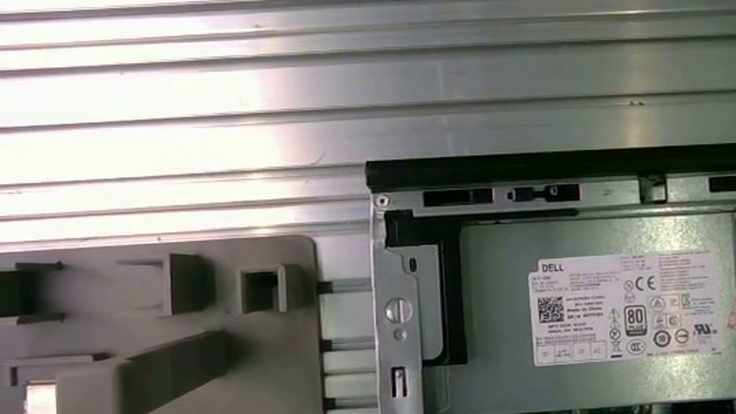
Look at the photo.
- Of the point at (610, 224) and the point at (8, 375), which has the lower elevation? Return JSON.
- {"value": "point at (8, 375)"}
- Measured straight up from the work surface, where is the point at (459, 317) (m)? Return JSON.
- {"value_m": 0.17}
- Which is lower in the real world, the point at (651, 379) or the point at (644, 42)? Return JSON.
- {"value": "point at (644, 42)"}
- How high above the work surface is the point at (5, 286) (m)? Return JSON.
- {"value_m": 0.02}
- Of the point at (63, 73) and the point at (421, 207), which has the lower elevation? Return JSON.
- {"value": "point at (63, 73)"}
